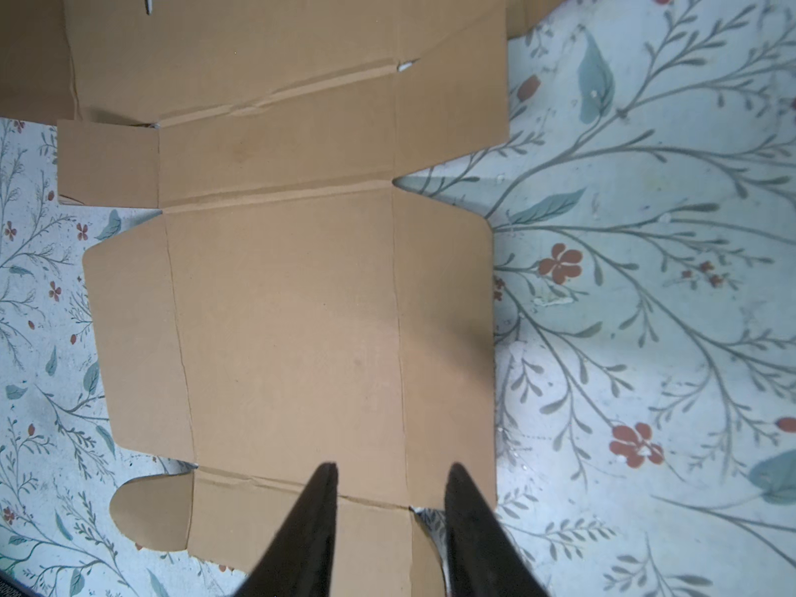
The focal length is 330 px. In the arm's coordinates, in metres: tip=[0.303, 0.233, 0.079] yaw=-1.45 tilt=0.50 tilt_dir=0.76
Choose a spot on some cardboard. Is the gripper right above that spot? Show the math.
Cardboard: pixel (290, 307)
Where the gripper would land: (440, 397)
Error right in the picture ~ -0.082 m
Error up in the picture ~ 0.037 m
Picture right, in the arm's axes = (cos(yaw), sin(yaw)) = (cos(-1.45), sin(-1.45)) = (0.121, -0.993)
Picture up, in the arm's axes = (-sin(yaw), cos(yaw)) = (0.993, 0.121)
Move = error right * picture right + error up * picture up = -0.082 * (0.121, -0.993) + 0.037 * (0.993, 0.121) = (0.027, 0.086) m
Goal = tip + move = (0.303, 0.233) + (0.027, 0.086) = (0.330, 0.319) m
Distance to move = sqrt(0.027**2 + 0.086**2) = 0.090 m
Lined up (within 0.02 m)? 0.090 >= 0.02, so no
